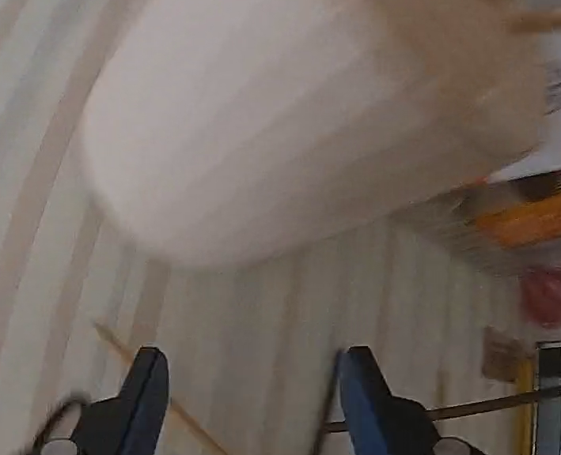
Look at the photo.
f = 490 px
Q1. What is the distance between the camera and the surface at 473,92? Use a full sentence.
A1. The surface at 473,92 appears at a camera distance of 13.8 cm.

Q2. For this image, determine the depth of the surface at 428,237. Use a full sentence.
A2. The surface at 428,237 appears at a camera distance of 41.8 cm.

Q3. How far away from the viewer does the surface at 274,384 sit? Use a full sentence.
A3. In camera coordinates, the surface at 274,384 has a depth of 29.9 cm.

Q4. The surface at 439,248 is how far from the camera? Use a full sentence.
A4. The z-distance from the camera to the surface at 439,248 is 42.4 cm.

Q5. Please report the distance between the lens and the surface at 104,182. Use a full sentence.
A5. As far as I can tell, the surface at 104,182 is 25.4 cm from the camera.

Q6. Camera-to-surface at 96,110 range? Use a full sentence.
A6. From the lens, the surface at 96,110 is about 24.5 cm away.

